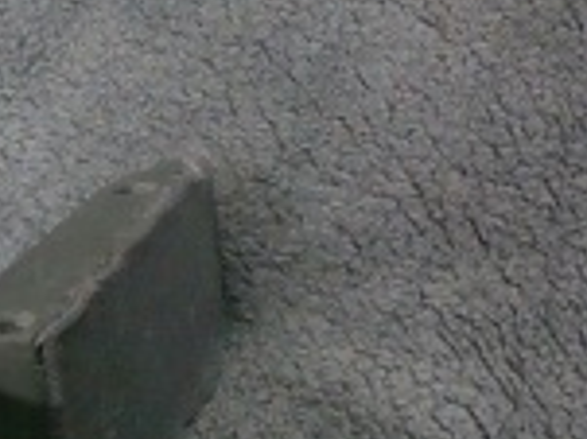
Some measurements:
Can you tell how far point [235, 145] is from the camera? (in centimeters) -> ~10.6 centimetres.
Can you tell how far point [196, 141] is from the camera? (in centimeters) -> ~10.8 centimetres.
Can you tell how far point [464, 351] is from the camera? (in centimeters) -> ~9.2 centimetres.
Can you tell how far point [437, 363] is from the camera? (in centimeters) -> ~9.3 centimetres.
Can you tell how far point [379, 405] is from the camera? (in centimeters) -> ~9.3 centimetres.
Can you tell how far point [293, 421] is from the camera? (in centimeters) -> ~9.6 centimetres.
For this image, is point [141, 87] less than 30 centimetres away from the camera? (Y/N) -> Y.
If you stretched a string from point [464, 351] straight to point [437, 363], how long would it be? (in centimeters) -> ~0.3 centimetres.
